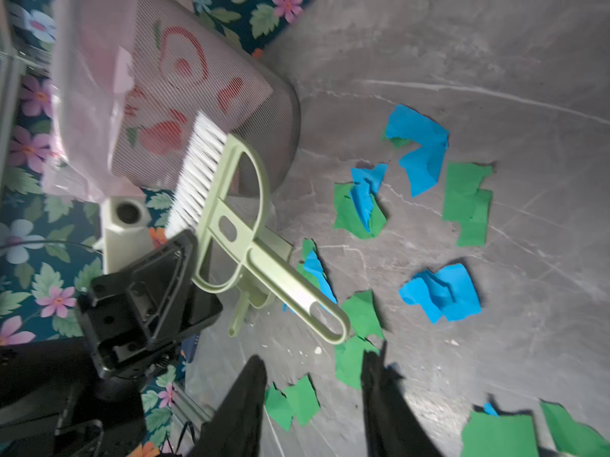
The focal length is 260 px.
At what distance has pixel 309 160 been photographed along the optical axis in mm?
394

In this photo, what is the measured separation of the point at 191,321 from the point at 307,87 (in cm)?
36.1

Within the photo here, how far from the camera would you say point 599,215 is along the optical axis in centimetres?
17.5

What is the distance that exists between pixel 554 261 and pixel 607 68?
0.436ft

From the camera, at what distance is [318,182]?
375 mm

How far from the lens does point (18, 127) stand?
1.850 ft

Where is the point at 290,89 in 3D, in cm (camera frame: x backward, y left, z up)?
(-42.8, 2.3, 22.1)

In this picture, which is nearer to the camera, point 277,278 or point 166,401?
point 277,278

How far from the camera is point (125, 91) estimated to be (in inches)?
9.22

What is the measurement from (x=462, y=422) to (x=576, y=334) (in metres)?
0.113

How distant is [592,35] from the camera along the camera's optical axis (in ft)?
0.597

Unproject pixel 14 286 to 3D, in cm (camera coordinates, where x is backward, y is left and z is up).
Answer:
(-54.9, 60.9, -11.3)

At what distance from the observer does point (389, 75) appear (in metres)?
0.303

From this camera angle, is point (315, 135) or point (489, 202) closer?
point (489, 202)

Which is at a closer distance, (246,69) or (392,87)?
(392,87)

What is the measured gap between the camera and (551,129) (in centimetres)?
19.5

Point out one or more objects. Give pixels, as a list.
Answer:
- pale green dustpan (271, 242)

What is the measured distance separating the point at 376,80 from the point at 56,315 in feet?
2.590
